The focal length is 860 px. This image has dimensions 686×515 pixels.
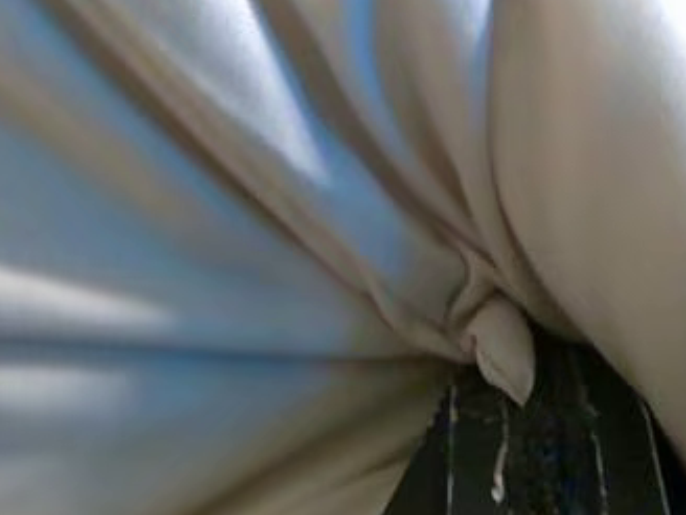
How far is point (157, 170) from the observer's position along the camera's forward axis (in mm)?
87

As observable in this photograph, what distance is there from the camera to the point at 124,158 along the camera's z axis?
0.284ft

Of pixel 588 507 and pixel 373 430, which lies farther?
pixel 373 430

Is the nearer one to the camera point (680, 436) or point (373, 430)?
point (680, 436)

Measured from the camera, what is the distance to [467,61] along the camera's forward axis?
76mm

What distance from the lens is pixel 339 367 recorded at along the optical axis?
0.098 meters

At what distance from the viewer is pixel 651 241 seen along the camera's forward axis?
0.070 m

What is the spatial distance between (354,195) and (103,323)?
0.029 meters

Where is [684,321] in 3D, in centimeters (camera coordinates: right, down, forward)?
(2.8, 0.5, 6.8)

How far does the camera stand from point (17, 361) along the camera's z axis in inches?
3.62

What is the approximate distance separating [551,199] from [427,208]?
14 millimetres

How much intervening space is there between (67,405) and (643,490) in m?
0.059

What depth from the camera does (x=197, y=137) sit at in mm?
84

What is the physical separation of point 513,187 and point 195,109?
0.031 metres

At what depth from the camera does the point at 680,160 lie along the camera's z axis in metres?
0.067

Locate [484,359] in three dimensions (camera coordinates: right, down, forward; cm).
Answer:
(1.4, 1.0, 8.4)

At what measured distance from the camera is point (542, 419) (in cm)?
7.7

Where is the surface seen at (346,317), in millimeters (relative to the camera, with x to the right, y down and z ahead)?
(0, 7, 95)

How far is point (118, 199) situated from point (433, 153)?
33mm

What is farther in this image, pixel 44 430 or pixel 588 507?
pixel 44 430
